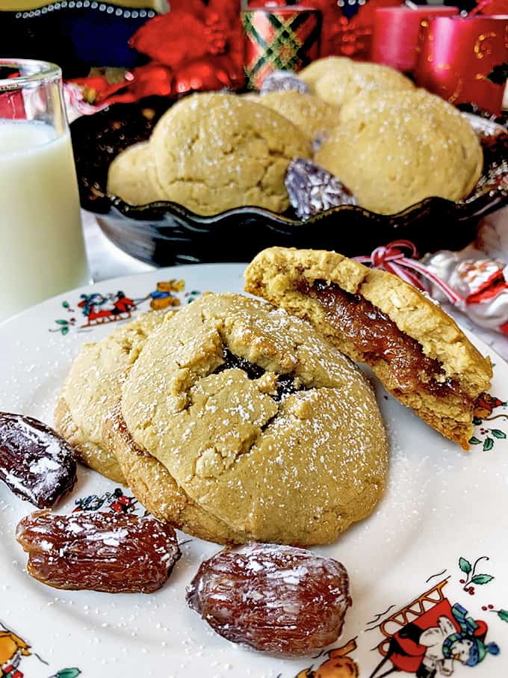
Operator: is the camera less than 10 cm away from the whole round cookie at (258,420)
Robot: no
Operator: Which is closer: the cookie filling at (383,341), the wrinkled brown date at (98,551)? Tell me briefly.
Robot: The wrinkled brown date, I think.
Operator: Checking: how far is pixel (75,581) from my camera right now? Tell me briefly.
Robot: Looks like 24.5 cm.
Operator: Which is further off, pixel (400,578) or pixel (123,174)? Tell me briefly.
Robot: Farther: pixel (123,174)
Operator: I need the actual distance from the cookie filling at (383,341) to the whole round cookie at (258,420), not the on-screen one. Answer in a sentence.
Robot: They're about 4.8 cm apart.
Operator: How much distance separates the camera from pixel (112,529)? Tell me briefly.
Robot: Maybe 25.1 cm.
